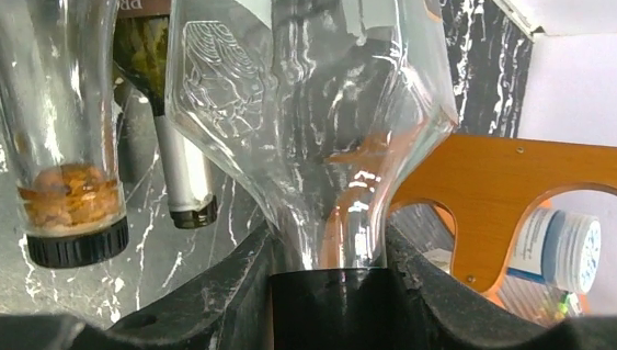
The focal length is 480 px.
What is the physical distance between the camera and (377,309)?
109 mm

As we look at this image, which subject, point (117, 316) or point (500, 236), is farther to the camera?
point (500, 236)

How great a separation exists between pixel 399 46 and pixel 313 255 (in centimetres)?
5.1

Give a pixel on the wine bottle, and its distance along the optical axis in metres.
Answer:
[320,88], 0.107 metres

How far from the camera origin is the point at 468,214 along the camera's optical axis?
400 millimetres

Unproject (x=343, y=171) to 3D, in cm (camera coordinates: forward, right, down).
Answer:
(11.0, 0.8, -0.1)

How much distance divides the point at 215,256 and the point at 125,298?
0.244ft

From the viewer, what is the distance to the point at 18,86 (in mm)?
133

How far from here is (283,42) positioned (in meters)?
0.11

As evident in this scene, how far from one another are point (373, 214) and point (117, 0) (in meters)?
0.10

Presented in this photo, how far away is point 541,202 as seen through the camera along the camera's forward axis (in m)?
0.38

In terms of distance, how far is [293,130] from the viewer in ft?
0.36

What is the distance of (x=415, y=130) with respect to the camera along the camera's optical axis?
0.363 ft

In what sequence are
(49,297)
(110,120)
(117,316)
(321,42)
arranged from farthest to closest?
1. (117,316)
2. (49,297)
3. (110,120)
4. (321,42)

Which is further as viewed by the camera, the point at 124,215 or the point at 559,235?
the point at 559,235

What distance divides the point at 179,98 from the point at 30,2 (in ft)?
0.17

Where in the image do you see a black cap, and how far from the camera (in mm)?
[336,328], 106 mm

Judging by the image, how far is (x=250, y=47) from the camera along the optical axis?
110mm

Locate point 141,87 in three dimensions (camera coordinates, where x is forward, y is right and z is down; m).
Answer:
(0.269, -0.092, -0.049)
